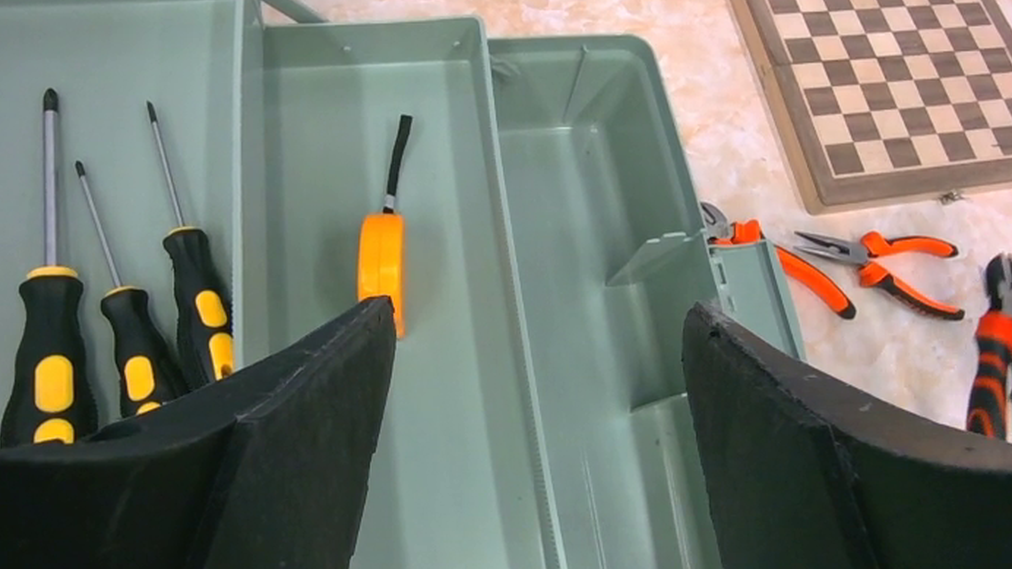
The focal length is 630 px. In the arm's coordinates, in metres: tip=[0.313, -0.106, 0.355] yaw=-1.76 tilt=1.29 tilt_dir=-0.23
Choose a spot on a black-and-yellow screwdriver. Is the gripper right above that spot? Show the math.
Black-and-yellow screwdriver: pixel (50, 407)
Where the gripper would land: (478, 429)
Offset right in the image: about -0.165 m
Offset up in the image: about -0.007 m, ignoring height (the point only appears above the landing spot because of the viewpoint)
Image right, in the arm's axes = (cos(yaw), sin(yaw)) = (cos(-1.76), sin(-1.76)) = (-0.188, -0.982)
Image up, in the arm's axes = (-sin(yaw), cos(yaw)) = (0.982, -0.188)
Move = offset right * image right + offset up * image up = -0.165 * (-0.188, -0.982) + (-0.007) * (0.982, -0.188) = (0.024, 0.163) m
Target = tip + move = (0.313, -0.106) + (0.024, 0.163) = (0.337, 0.057) m
Length of the move = sqrt(0.024^2 + 0.163^2) = 0.165 m
Lined up (within 0.02 m)? 0.165 >= 0.02, so no
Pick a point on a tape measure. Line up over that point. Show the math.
Tape measure: pixel (382, 236)
Where the gripper would land: (478, 429)
Offset right in the image: about -0.054 m
Offset up in the image: about 0.084 m
Image right, in the arm's axes = (cos(yaw), sin(yaw)) = (cos(-1.76), sin(-1.76)) = (-0.188, -0.982)
Image up, in the arm's axes = (-sin(yaw), cos(yaw)) = (0.982, -0.188)
Move = offset right * image right + offset up * image up = -0.054 * (-0.188, -0.982) + 0.084 * (0.982, -0.188) = (0.093, 0.037) m
Target = tip + move = (0.313, -0.106) + (0.093, 0.037) = (0.406, -0.069) m
Length of the move = sqrt(0.093^2 + 0.037^2) = 0.100 m
Lined up before the move (within 0.02 m)? 0.100 >= 0.02, so no
